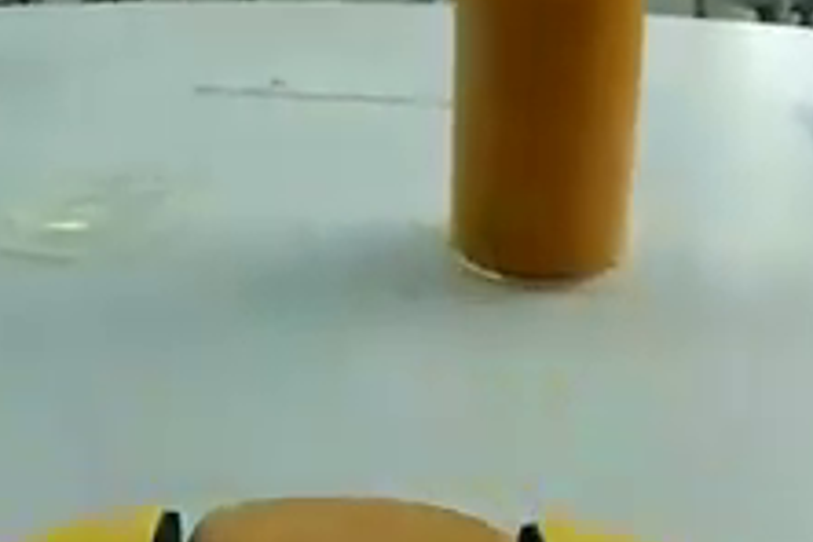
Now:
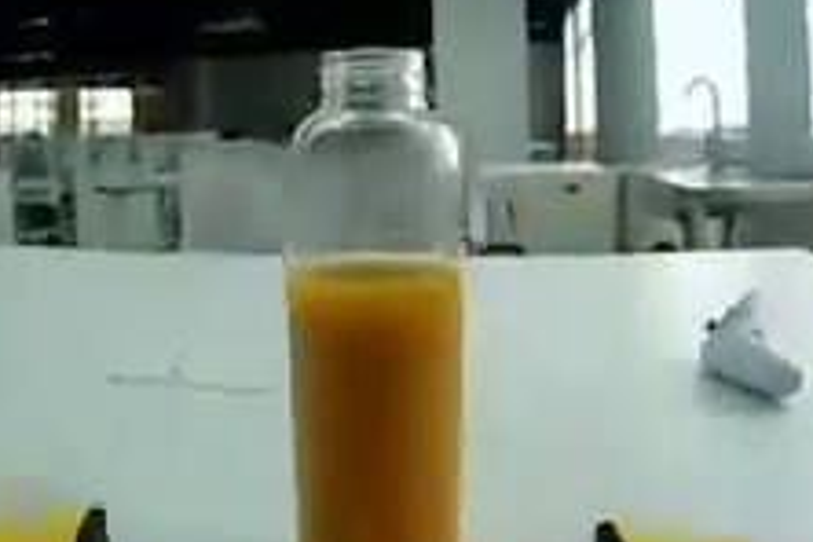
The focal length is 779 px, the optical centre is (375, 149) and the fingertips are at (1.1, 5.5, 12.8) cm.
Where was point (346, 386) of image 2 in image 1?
[519, 27]
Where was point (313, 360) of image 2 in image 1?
[481, 0]
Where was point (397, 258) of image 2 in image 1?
out of view
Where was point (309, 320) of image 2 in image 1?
out of view
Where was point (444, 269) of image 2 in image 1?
out of view
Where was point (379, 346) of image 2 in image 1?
out of view
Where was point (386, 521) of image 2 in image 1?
[554, 184]
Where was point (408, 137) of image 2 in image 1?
out of view
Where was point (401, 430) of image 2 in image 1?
[582, 68]
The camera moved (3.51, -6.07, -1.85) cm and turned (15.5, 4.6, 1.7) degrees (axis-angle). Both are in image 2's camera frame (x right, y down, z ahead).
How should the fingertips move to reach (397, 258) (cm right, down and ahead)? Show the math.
Same point in image 1: out of view, so can't triangulate
Estimated depth ~ 25.7 cm
Right of the camera = (x - centre x) * depth / focal length = (397 - 375) * 25.7 / 779 = 0.7 cm
Down from the camera = (y - centre y) * depth / focal length = (258 - 149) * 25.7 / 779 = 3.6 cm
From the fingertips = (right, down, depth) - fingertips = (0.7, 3.6, 25.7) - (1.1, 5.5, 12.8) = (-0.4, -1.9, 12.9) cm
Would the fingertips close on that exact spot? no
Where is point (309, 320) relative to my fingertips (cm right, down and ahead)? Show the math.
Same point in image 1: out of view, so can't triangulate
Estimated depth ~ 26.3 cm
Right of the camera = (x - centre x) * depth / focal length = (309 - 375) * 26.3 / 779 = -2.2 cm
Down from the camera = (y - centre y) * depth / focal length = (320 - 149) * 26.3 / 779 = 5.8 cm
From the fingertips = (right, down, depth) - fingertips = (-2.2, 5.8, 26.3) - (1.1, 5.5, 12.8) = (-3.3, 0.3, 13.5) cm
Would the fingertips close on that exact spot? no
